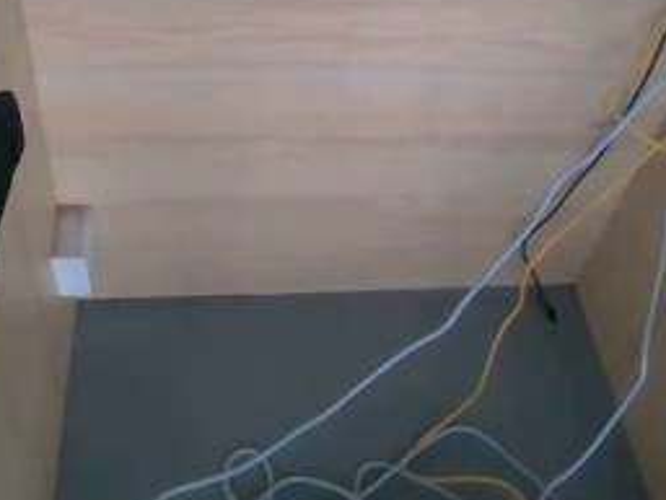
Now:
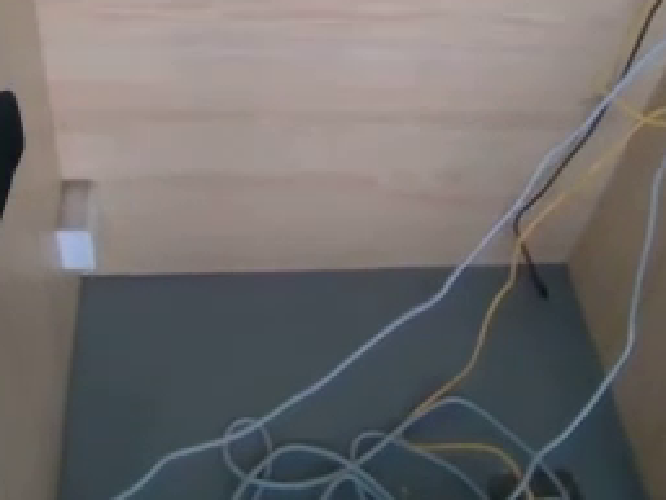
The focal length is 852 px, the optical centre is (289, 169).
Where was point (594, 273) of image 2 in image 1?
[604, 296]
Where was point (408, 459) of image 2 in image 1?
[413, 492]
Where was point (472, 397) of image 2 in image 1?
[480, 426]
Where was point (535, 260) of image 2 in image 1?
[543, 283]
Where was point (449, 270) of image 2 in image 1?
[458, 295]
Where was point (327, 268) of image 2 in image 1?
[330, 290]
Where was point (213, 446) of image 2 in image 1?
[214, 482]
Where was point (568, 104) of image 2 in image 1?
[579, 127]
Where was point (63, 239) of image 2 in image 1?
[57, 266]
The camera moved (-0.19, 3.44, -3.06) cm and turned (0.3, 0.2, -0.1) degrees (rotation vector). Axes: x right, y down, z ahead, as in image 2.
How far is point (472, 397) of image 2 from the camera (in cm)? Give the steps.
In image 1: (480, 426)
Lens distortion: small
With the camera's turn undone = (480, 426) rotated by (-0.3, -0.2, 0.1) degrees = (477, 431)
Disparity in y = 431 − 397 = 34 px
Pixels from centre = 431 − 169 = 262 px
Depth = (focal length × move down − pixels from centre × move ahead) ÷ disparity = (852 × 3.44 − 262 × (-3.06)) ÷ 34 = (2930.88 − (-801.72)) ÷ 34 = 3732.6 ÷ 34 = 109.8 cm
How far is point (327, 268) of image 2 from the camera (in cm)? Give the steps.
In image 1: (330, 290)
Lens distortion: small
With the camera's turn undone = (330, 290) rotated by (-0.3, -0.2, 0.1) degrees = (327, 295)
Disparity in y = 295 − 268 = 27 px
Pixels from centre = 295 − 169 = 126 px
Depth = (focal length × move down − pixels from centre × move ahead) ÷ disparity = (852 × 3.44 − 126 × (-3.06)) ÷ 27 = (2930.88 − (-385.56)) ÷ 27 = 3316.44 ÷ 27 = 122.8 cm
